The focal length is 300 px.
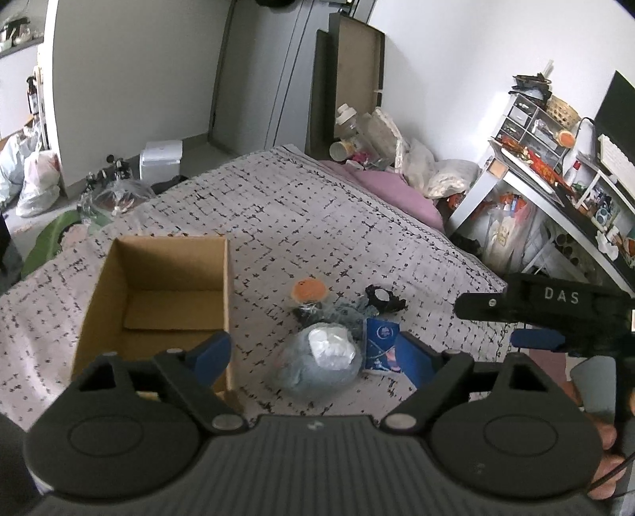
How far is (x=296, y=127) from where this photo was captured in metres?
1.24

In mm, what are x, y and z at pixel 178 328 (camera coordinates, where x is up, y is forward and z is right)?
(-76, 330, -166)

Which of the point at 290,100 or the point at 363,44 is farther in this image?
the point at 290,100

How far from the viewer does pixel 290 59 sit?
106.5 cm

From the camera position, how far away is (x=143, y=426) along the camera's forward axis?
2.02 inches

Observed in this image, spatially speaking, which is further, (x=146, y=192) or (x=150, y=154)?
(x=150, y=154)

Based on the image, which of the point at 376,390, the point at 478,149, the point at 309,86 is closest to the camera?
the point at 376,390

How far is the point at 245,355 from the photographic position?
339 millimetres

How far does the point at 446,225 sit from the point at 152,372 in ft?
2.88

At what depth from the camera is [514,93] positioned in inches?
24.16

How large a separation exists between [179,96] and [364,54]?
0.95 m

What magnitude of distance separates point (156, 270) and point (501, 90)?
1.07 metres

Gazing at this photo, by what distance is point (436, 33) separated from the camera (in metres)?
0.72

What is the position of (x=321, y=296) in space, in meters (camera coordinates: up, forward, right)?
(-0.041, 0.395, 0.010)

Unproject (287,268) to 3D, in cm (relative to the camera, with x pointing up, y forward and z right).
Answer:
(-0.4, 45.5, -4.2)

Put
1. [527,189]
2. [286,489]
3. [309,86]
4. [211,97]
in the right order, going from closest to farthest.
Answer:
[286,489] < [527,189] < [309,86] < [211,97]

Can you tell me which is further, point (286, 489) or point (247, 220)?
point (247, 220)

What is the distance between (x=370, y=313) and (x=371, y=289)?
47 millimetres

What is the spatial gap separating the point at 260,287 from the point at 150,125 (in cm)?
127.6

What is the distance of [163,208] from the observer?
46.6cm

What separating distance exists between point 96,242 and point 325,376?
0.40 m

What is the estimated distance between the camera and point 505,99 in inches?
27.95

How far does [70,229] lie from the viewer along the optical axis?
2.849 feet
